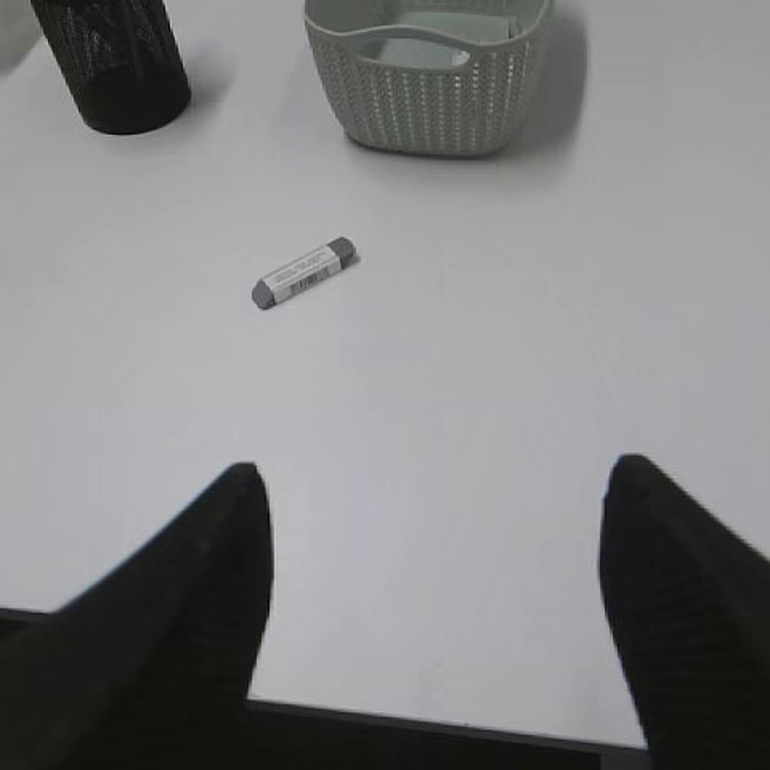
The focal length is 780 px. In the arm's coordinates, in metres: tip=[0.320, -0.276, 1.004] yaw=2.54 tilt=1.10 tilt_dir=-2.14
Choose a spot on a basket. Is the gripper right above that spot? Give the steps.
Basket: pixel (430, 90)
Spot straight below the gripper: below the picture
Offset right in the picture ≈ -0.008 m
Offset up in the picture ≈ 0.360 m
Picture right, in the arm's axes = (cos(yaw), sin(yaw)) = (cos(2.54), sin(2.54)) = (-0.824, 0.566)
Picture up, in the arm's axes = (-sin(yaw), cos(yaw)) = (-0.566, -0.824)
Move = offset right * picture right + offset up * picture up = -0.008 * (-0.824, 0.566) + 0.360 * (-0.566, -0.824) = (-0.197, -0.301) m
New position = tip + move = (0.320, -0.276) + (-0.197, -0.301) = (0.123, -0.577) m
Length of the move = sqrt((-0.197)^2 + (-0.301)^2) = 0.360 m
Lined up (within 0.02 m)? 0.360 >= 0.02, so no
